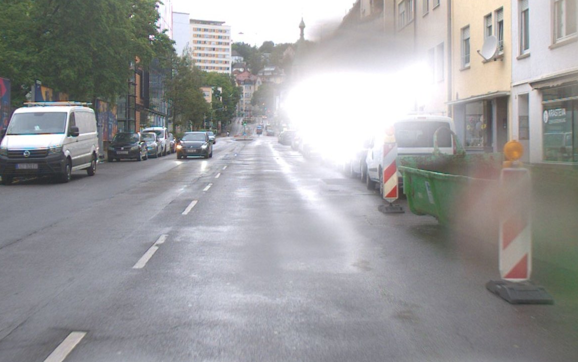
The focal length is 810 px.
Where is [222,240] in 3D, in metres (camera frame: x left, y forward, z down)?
(0.90, 10.87, 0.76)

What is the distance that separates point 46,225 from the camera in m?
12.7

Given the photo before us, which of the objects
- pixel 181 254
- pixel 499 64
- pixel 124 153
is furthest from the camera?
pixel 124 153

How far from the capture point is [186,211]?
14712mm

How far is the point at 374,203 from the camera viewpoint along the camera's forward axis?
16167mm

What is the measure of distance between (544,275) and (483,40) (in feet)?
69.4

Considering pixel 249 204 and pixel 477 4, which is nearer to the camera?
pixel 249 204

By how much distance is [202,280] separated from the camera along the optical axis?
7.86 m

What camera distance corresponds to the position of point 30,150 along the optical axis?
23.7 metres

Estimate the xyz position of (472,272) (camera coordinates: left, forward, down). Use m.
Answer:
(-1.87, 8.27, 0.88)

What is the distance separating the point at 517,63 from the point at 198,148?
23.5 m

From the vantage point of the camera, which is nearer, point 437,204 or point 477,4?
point 437,204

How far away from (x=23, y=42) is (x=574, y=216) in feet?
118

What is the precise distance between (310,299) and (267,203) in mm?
9438

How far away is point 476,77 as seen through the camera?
29.3 metres

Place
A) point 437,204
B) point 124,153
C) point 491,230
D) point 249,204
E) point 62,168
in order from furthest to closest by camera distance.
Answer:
point 124,153, point 62,168, point 249,204, point 437,204, point 491,230

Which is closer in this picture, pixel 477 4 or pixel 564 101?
pixel 564 101

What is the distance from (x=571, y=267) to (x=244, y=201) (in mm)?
8919

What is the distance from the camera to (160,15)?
2133 inches

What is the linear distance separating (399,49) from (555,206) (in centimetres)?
3676

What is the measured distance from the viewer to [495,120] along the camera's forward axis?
27157 millimetres

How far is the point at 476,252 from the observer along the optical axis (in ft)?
32.3

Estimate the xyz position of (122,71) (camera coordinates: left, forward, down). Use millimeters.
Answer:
(8966, 42903, -5569)
